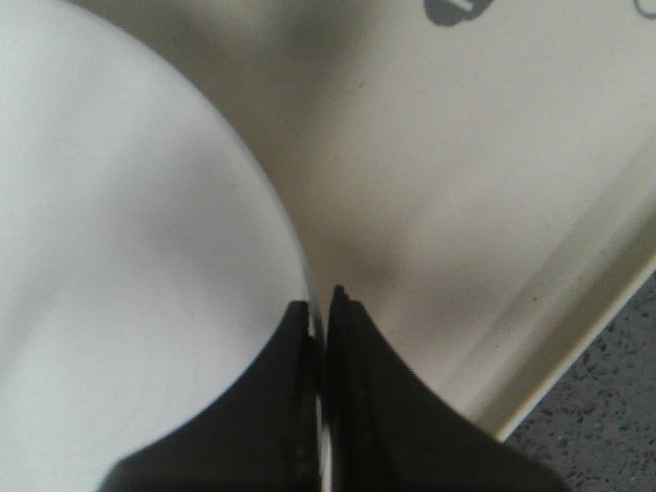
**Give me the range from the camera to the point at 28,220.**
The camera sees the point at 28,220 at a depth of 15.3 cm.

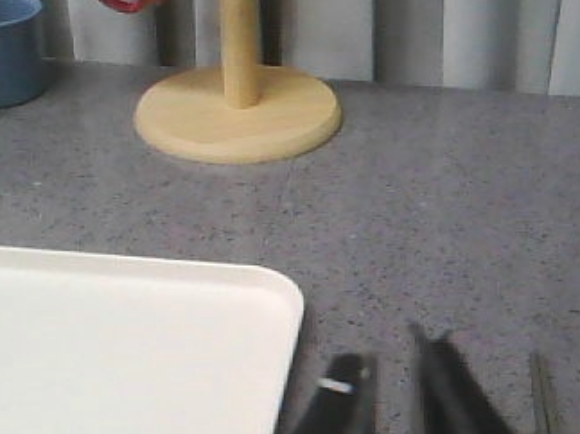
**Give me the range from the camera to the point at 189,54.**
The camera sees the point at 189,54 at a depth of 75.6 cm.

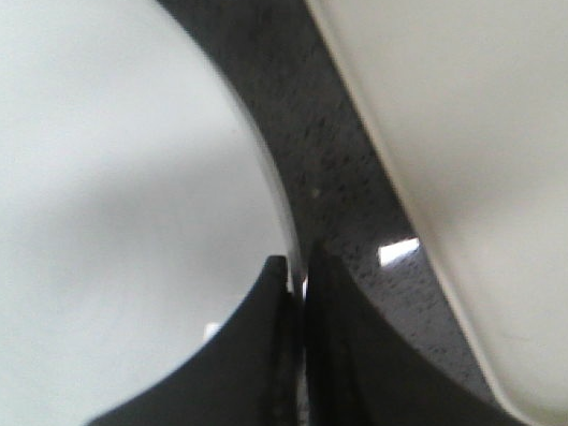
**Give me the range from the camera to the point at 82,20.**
The camera sees the point at 82,20 at a depth of 14.4 cm.

